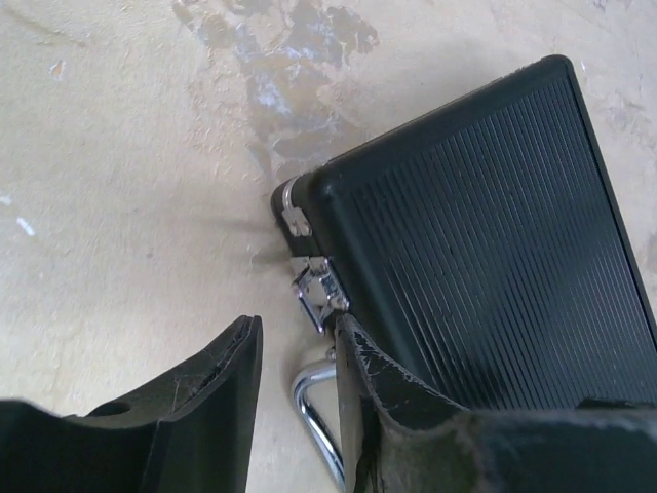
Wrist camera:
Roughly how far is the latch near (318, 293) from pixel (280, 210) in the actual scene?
4.7 cm
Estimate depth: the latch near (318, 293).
22.3 cm
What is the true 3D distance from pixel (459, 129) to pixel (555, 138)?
7.7 cm
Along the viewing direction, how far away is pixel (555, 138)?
26.4 cm
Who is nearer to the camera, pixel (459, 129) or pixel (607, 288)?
pixel (459, 129)
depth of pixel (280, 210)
22.7 cm
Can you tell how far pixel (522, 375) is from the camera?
24.6 cm
